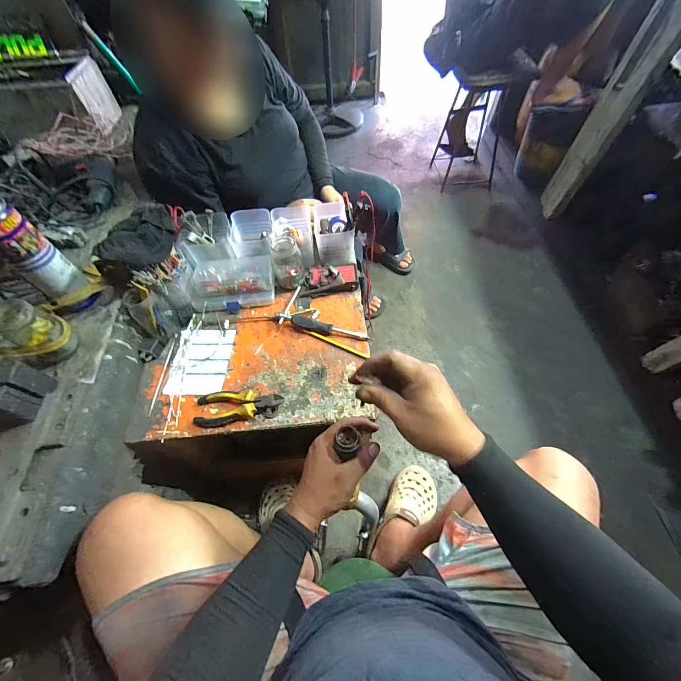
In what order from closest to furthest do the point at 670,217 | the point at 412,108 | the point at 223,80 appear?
1. the point at 223,80
2. the point at 670,217
3. the point at 412,108

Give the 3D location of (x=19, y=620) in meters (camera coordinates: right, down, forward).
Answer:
(-0.751, 0.655, 0.730)

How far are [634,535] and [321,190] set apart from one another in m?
1.297

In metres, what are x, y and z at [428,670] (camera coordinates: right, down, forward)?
(0.082, 0.306, 0.289)

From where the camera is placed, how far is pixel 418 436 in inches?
12.83

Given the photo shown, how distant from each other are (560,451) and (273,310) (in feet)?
1.984

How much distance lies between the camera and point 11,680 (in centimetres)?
72.0

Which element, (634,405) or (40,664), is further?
(634,405)

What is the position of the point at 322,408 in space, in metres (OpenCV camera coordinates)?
(-0.031, 0.119, 0.548)

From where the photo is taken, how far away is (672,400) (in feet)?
3.003

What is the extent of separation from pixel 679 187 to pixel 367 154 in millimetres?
1384

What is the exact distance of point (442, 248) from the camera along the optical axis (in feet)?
4.859

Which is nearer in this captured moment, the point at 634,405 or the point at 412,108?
the point at 634,405

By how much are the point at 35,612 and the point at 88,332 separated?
76.0 centimetres

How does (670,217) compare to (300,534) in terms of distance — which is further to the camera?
(670,217)

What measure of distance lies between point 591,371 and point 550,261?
22.62 inches

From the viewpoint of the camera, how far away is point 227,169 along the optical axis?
0.760 m

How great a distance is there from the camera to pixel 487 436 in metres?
0.341

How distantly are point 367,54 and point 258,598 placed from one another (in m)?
2.630

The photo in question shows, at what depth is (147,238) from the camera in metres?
0.573

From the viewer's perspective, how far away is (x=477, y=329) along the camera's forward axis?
1174mm

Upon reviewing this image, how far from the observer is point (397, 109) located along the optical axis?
2115 millimetres

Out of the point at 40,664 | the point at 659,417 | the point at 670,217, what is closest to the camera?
the point at 40,664
